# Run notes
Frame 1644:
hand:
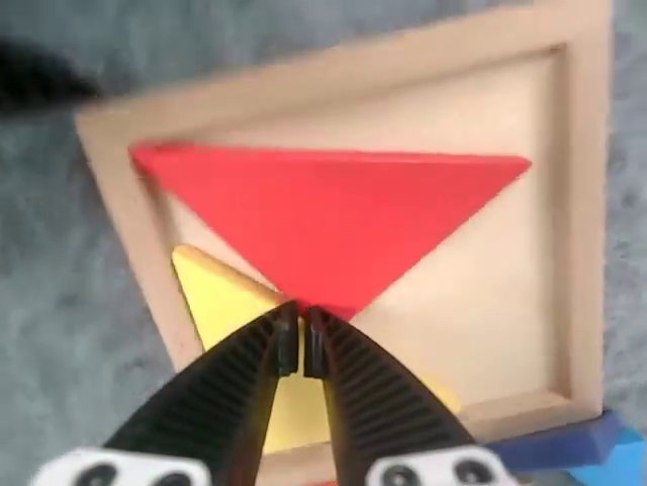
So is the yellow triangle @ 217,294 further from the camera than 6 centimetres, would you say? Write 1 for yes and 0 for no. 1
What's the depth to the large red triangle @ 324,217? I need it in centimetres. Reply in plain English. 12.0 centimetres.
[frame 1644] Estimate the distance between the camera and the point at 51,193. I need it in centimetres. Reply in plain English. I'd say 11.3 centimetres.
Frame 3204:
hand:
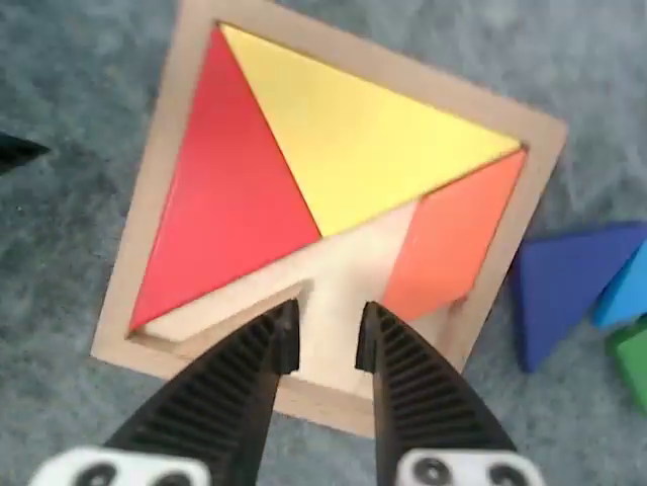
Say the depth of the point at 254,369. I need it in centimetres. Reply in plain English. The depth is 9.9 centimetres.
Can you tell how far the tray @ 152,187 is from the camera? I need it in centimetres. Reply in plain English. 14.1 centimetres from the camera.
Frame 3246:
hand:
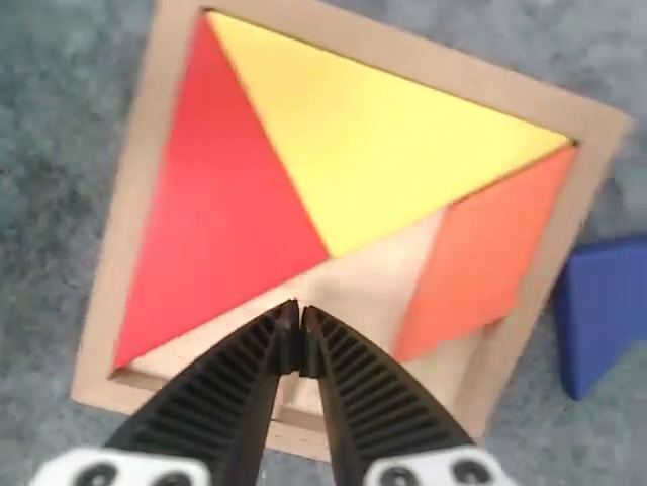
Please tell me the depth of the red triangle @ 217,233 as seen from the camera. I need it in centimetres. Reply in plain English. Around 12.4 centimetres.
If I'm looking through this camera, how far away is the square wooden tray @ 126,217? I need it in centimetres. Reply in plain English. Depth: 12.1 centimetres.
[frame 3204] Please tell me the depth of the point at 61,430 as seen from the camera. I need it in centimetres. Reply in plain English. The depth is 16.4 centimetres.
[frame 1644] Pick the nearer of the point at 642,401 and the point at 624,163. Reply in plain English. The point at 624,163 is nearer.
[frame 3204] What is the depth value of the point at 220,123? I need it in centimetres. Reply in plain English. 13.8 centimetres or so.
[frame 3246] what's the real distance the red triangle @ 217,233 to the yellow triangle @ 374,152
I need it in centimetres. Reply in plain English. I'd say 4.7 centimetres.
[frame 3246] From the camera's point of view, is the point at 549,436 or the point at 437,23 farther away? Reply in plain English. Probably the point at 549,436.
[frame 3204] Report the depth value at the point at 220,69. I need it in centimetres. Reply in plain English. The camera is 13.5 centimetres from the point at 220,69.
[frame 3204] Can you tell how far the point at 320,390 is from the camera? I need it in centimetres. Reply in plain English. Approximately 16.2 centimetres.
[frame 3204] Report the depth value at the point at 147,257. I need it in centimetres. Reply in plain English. The depth is 14.6 centimetres.
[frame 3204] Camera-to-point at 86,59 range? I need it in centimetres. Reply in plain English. Close to 14.1 centimetres.
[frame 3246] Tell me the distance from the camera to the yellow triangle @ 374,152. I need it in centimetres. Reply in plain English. Looks like 12.0 centimetres.
